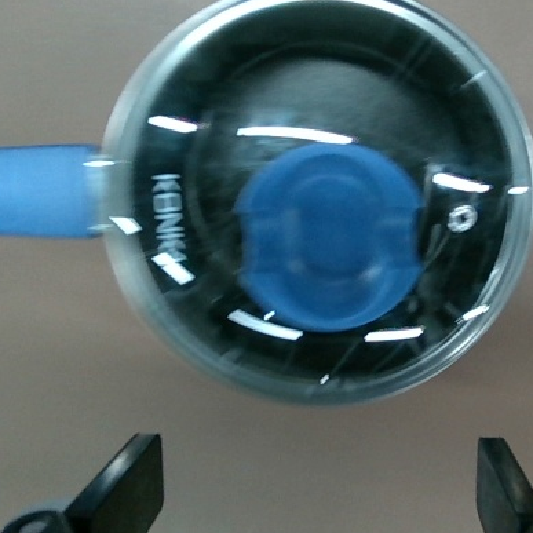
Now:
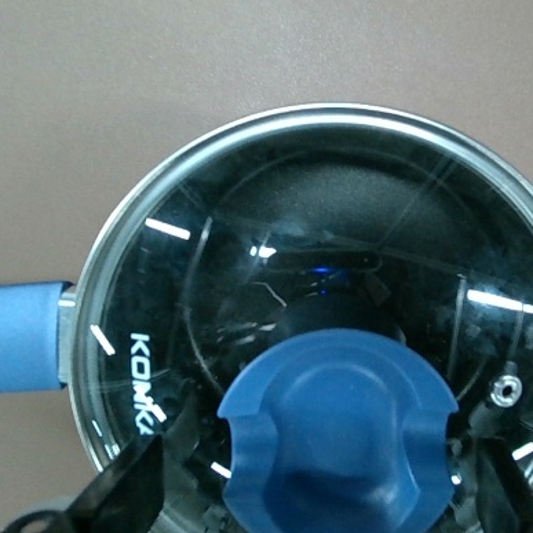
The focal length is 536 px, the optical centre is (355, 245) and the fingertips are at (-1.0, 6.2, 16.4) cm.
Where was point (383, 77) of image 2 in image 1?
out of view
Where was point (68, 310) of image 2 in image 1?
[95, 168]
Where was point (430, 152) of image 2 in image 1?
[404, 37]
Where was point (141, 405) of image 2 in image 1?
[164, 235]
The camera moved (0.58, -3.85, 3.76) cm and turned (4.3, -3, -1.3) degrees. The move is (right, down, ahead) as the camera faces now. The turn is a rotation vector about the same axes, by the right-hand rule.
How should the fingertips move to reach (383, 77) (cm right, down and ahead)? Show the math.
Same point in image 1: out of view, so can't triangulate
Estimated depth ≈ 24.1 cm
Right of the camera = (x - centre x) × depth / focal length = (383 - 355) × 24.1 / 536 = 1.3 cm
Down from the camera = (y - centre y) × depth / focal length = (77 - 245) × 24.1 / 536 = -7.6 cm
From the fingertips = (right, down, depth) - fingertips = (1.3, -7.6, 24.1) - (-1.0, 6.2, 16.4) = (2.3, -13.8, 7.7) cm
If I closed now, would that point be between the fingertips? no
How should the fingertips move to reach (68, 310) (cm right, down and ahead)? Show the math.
Same point in image 1: (95, 168)
Lens distortion: small
Without the rotation = (95, 168) rotated by (-4.3, 3, 1.3) degrees = (132, 205)
Disparity in y = 205 - 310 = -105 px
Pixels from centre = 205 - 245 = -40 px
Depth = (focal length × move down - pixels from centre × move ahead) / disparity = (536 × (-3.85) - (-40) × 3.76) / (-105) = (-2063.6 - (-150.4)) / (-105) = -1913.2 / (-105) = 18.2 cm
Right of the camera ≈ -9.9 cm
Down from the camera ≈ 2.2 cm
From the fingertips = (right, down, depth) - fingertips = (-9.9, 2.2, 18.2) - (-1.0, 6.2, 16.4) = (-8.9, -4.0, 1.8) cm
If I closed now, would that point be between the fingertips? no
